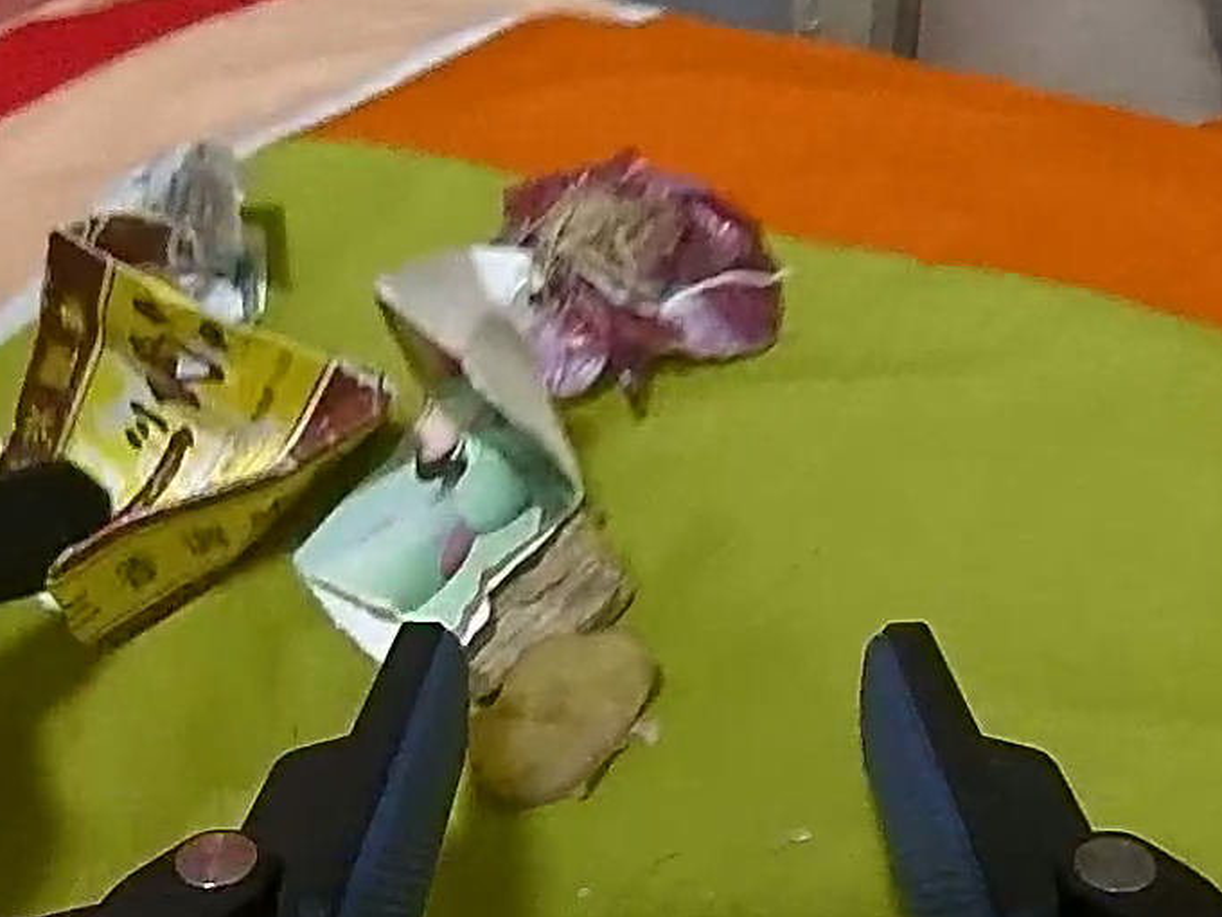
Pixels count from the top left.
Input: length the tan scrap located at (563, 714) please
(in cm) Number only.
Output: 2.8
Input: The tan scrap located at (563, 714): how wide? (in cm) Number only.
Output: 1.8
